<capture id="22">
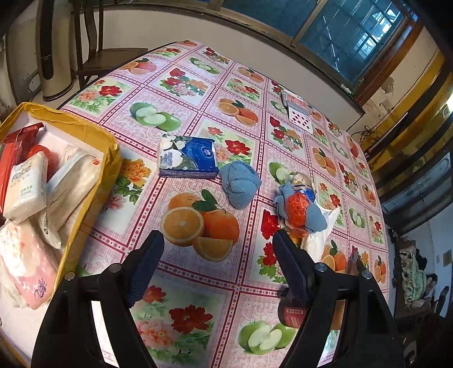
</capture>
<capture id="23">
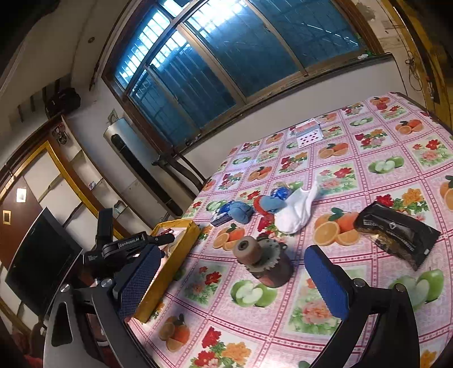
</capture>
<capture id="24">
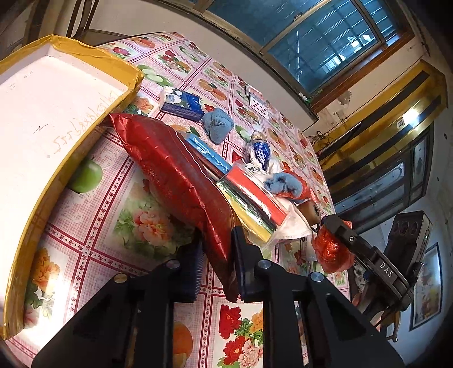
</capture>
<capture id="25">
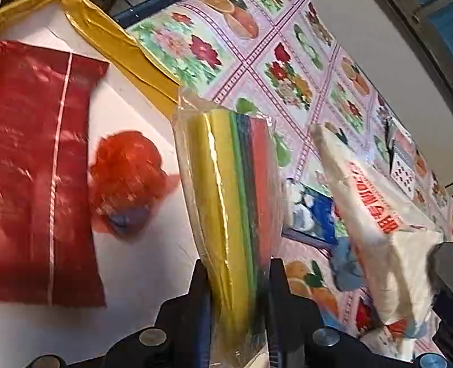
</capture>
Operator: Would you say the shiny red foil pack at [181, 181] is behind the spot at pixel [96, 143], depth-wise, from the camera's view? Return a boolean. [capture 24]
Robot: false
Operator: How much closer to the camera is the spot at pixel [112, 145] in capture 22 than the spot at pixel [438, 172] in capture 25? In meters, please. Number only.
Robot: 1.342
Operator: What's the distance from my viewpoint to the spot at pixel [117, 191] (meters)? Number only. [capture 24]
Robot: 0.151
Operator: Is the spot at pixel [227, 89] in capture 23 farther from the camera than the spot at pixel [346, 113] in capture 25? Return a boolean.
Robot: true
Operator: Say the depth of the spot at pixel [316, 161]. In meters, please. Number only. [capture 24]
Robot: 0.711
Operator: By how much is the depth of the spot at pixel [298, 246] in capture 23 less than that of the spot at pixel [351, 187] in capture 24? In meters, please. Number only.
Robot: 1.397
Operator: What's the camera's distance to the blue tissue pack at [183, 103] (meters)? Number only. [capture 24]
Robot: 0.249
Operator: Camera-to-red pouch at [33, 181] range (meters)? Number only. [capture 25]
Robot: 0.164
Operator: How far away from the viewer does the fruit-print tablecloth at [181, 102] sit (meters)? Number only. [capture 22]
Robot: 0.282
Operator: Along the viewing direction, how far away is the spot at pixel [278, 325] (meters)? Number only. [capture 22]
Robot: 0.157
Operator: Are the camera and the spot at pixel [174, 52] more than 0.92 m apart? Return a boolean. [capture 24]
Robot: false
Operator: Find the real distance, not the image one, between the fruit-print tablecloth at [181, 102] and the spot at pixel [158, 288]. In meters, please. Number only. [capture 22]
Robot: 0.286
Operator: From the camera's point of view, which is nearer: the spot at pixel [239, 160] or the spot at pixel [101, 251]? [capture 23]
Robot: spot at pixel [101, 251]
